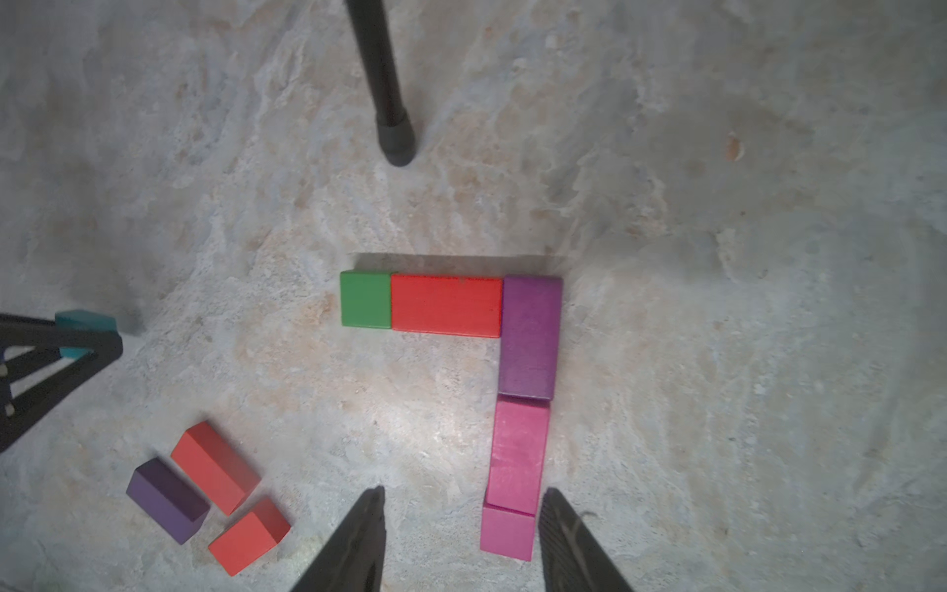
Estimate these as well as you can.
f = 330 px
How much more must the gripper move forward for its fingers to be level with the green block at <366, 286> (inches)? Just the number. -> 4.3
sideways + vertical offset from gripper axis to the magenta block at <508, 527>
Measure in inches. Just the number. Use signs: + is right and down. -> 1.0, 4.1
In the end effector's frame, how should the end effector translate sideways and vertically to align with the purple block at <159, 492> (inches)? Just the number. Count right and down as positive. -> -9.3, 5.8
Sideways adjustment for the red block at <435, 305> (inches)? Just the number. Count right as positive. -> -0.6
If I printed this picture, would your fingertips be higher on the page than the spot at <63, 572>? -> yes
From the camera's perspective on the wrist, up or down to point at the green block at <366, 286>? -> up
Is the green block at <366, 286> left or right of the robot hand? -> left
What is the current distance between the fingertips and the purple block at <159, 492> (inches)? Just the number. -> 11.8
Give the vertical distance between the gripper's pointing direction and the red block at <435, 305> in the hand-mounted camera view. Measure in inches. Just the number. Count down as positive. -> -0.4
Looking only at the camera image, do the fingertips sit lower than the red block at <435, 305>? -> yes
